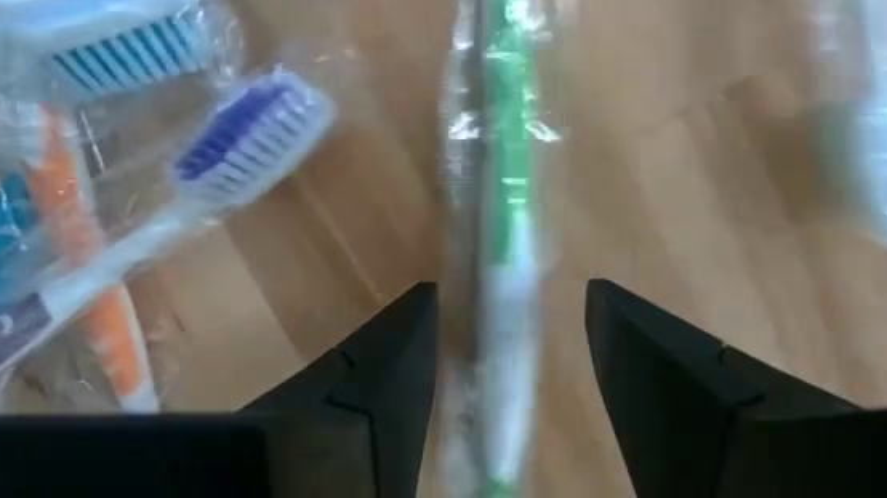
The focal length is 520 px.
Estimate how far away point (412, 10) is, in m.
0.109
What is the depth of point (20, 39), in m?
0.081
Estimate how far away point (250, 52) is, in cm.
10.8
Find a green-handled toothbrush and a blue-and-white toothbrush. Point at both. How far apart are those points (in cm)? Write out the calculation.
Green-handled toothbrush: pixel (509, 292), depth ≈ 11.4 cm
Blue-and-white toothbrush: pixel (263, 132), depth ≈ 8.9 cm
Offset across the image ≈ 5.4 cm
Depth offset = 11.4 − 8.9 = 2.5 cm
Total distance = √(offset across the image² + depth offset²) = √(5.4² + 2.5²) = 6.0 cm
